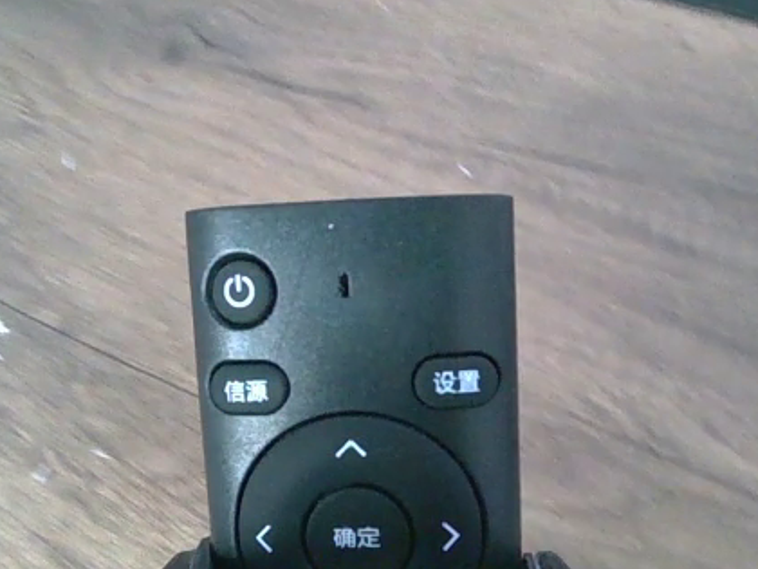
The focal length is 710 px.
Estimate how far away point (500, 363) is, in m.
0.082
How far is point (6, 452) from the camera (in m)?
0.269
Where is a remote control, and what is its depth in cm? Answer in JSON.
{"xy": [356, 318], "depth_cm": 8.0}
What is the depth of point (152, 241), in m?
0.289
